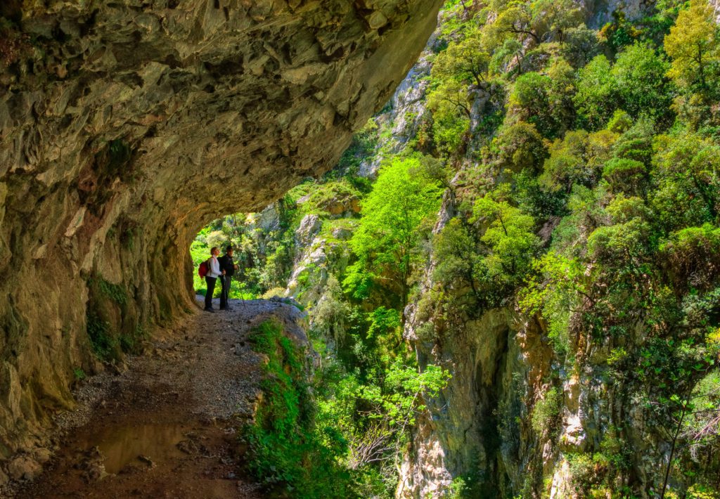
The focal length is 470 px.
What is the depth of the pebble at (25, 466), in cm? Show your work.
Edge pixels: (3, 468), (42, 468)
Physical span ≈ 37.0 cm
Span in the image = 42 - 3 = 39 px
Distance = focal length × physical span / span in the image = 470 × 37.0 / 39 = 445.9 cm
